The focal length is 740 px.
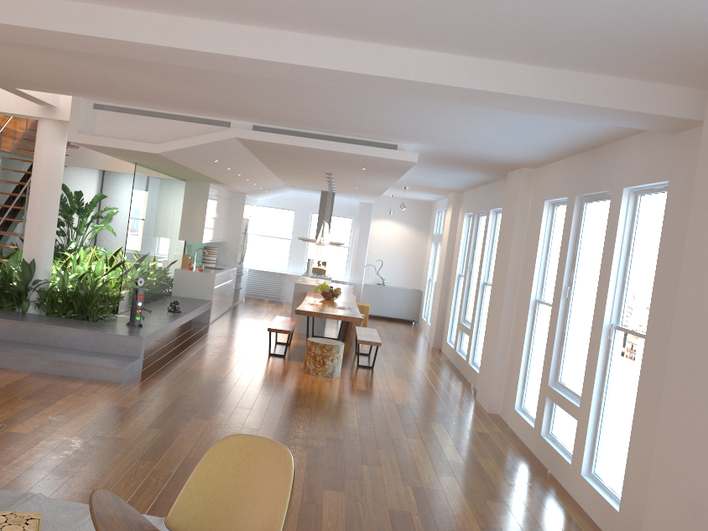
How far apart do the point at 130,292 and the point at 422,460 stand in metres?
5.17

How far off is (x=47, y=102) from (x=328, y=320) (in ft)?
26.1

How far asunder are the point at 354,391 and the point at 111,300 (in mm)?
3093

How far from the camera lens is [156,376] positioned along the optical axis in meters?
7.76

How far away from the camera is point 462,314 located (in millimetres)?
11279

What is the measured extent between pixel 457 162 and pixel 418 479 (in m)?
4.03

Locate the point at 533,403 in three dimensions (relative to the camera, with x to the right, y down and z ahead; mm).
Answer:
(1734, 1334, 7186)

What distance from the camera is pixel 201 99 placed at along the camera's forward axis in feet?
20.8

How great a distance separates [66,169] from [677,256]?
10.8m

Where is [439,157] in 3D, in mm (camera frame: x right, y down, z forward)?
(940, -1184, 8150)

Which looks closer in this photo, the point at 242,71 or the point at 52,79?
the point at 242,71

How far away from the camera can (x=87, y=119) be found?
7.34 m

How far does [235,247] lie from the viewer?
1461cm

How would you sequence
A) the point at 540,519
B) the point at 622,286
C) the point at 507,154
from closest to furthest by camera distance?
the point at 540,519 → the point at 622,286 → the point at 507,154

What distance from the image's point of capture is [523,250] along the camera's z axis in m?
8.04

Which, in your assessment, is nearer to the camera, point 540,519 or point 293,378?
point 540,519

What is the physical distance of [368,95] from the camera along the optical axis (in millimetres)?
5163

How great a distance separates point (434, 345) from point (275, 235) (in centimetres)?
588

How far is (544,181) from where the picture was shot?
757cm

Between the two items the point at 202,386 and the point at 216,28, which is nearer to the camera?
the point at 216,28

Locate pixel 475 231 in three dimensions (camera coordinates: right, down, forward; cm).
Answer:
(183, -51, 1123)

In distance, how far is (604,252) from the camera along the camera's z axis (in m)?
5.63

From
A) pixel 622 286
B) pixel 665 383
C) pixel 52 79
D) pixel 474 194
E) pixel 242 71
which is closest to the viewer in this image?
pixel 665 383
